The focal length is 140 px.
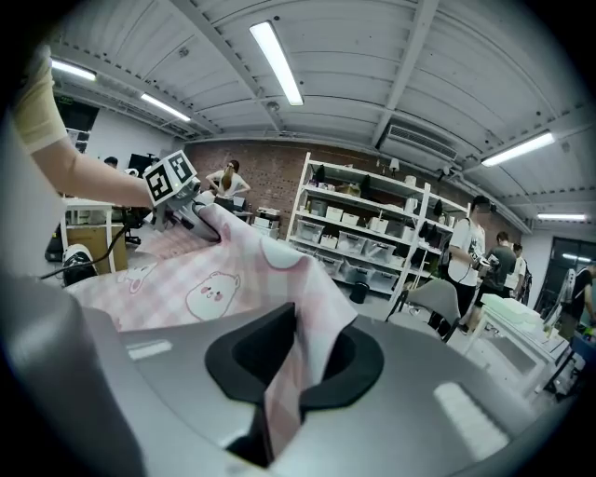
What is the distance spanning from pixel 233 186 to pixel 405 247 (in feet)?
10.23

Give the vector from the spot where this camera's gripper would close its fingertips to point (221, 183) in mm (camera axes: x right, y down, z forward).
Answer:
(-1198, -860, 1824)

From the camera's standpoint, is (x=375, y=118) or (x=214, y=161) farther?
(x=214, y=161)

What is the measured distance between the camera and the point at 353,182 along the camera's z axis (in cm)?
238.8

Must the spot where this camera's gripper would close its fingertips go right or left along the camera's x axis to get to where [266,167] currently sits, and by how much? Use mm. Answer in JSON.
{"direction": "left", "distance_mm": 726}

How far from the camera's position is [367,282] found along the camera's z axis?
2.01 meters

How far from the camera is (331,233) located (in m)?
2.54

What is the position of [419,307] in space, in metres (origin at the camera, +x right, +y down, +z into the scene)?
(2.005, 1.196, 1.778)

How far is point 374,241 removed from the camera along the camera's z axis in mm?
2004

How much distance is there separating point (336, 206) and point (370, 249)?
101.6 centimetres

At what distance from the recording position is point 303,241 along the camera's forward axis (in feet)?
7.36

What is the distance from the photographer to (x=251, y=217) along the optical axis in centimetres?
311.4

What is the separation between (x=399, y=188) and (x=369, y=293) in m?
1.84

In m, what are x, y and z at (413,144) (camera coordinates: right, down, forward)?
(1.848, -1.493, 1.678)

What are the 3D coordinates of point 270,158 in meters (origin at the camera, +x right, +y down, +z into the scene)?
(-0.650, -1.740, 2.891)

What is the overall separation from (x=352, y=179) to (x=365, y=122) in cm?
110.8

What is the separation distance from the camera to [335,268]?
2137 millimetres

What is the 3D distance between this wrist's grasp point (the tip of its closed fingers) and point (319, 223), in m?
2.45

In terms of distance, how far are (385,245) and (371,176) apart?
1.07m

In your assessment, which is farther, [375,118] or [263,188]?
[263,188]

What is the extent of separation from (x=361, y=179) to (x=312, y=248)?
1430mm

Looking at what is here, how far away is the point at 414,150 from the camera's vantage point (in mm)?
1776

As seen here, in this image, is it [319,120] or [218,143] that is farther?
[218,143]

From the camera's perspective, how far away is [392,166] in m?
1.87

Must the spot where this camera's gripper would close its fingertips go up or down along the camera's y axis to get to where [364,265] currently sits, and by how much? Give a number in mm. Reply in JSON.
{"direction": "down", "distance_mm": 419}
